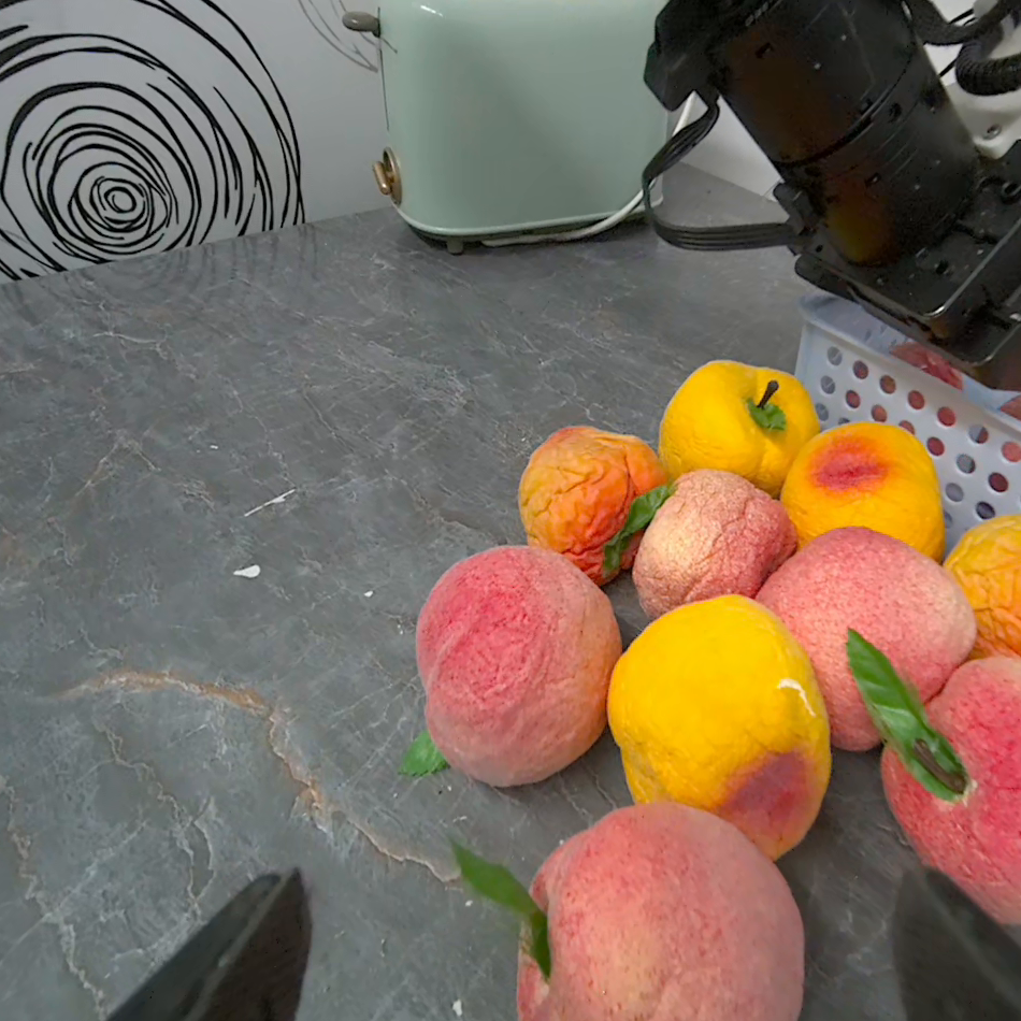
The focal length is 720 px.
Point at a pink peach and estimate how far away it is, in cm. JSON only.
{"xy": [664, 967], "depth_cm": 15.3}
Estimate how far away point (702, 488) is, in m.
0.29
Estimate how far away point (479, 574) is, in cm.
22.7
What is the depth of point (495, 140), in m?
0.55
